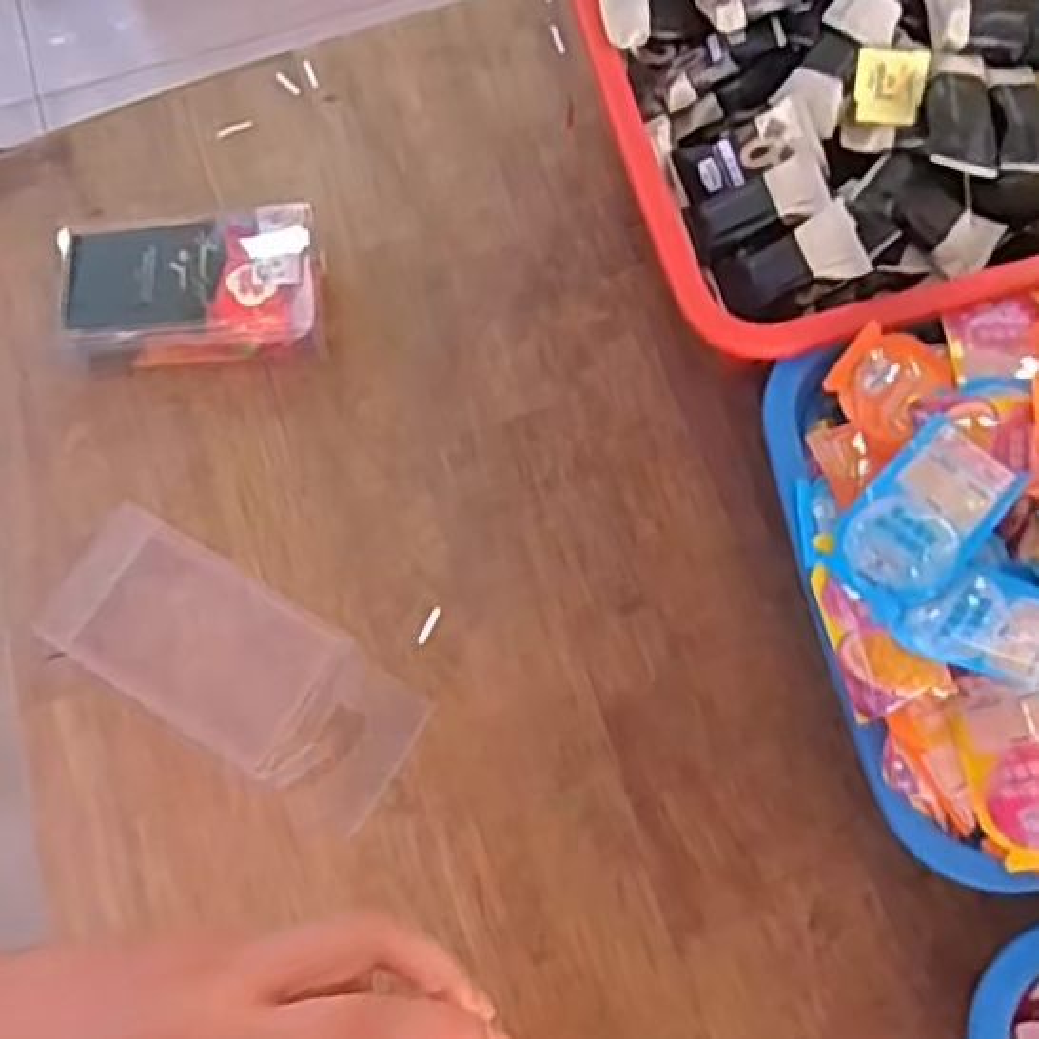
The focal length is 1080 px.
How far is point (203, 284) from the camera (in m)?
0.606
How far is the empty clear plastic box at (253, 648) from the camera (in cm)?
56.7
